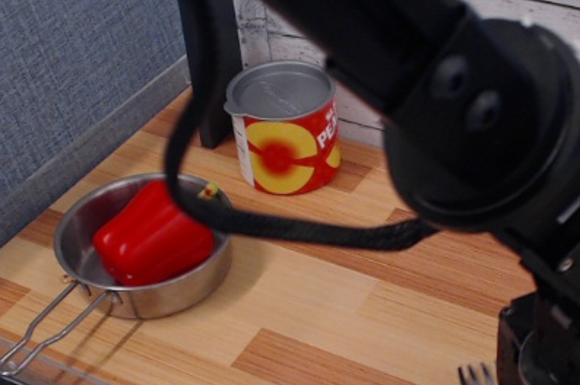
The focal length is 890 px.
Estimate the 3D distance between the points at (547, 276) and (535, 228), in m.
0.01
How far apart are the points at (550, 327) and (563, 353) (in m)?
0.01
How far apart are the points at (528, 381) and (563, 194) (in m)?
0.11
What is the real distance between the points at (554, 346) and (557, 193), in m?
0.12
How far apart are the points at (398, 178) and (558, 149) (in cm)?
3.8
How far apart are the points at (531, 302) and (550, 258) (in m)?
0.10
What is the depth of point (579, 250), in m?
0.22
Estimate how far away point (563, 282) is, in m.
0.23
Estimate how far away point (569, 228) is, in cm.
22.5
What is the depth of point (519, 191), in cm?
18.9
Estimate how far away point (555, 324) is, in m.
0.28
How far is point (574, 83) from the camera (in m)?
0.18
